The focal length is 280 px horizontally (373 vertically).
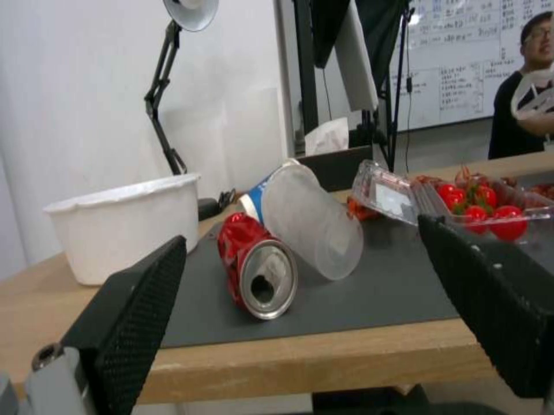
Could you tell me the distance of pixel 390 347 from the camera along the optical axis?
19.3 centimetres

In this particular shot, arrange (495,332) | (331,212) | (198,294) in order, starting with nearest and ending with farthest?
(495,332) < (331,212) < (198,294)

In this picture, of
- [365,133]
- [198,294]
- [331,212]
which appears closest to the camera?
[331,212]

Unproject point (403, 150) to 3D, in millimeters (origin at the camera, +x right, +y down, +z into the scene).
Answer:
(1228, -438, 2683)

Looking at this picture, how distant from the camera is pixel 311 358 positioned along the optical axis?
19.7 cm

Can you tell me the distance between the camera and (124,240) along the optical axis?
37.0 cm

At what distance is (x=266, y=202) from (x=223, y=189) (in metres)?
0.51

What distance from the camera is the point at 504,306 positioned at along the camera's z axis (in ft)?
0.25

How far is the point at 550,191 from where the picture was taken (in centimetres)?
34.9

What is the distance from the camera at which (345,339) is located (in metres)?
0.21

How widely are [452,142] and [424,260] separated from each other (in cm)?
283.9

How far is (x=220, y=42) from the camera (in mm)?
802

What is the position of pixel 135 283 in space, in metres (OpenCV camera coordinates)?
(-0.044, 0.017, 0.089)

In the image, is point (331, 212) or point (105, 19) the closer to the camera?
point (331, 212)

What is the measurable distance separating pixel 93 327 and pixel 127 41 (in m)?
0.93

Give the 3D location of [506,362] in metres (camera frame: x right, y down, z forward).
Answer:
(0.063, 0.031, 0.076)

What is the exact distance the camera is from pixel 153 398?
0.704 ft

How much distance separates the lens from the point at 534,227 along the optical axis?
0.937 feet

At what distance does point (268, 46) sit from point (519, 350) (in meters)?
0.82

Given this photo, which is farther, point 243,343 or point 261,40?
point 261,40

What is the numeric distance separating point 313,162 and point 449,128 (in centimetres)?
249.3

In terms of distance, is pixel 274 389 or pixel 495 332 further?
pixel 274 389

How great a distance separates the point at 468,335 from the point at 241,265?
0.17m
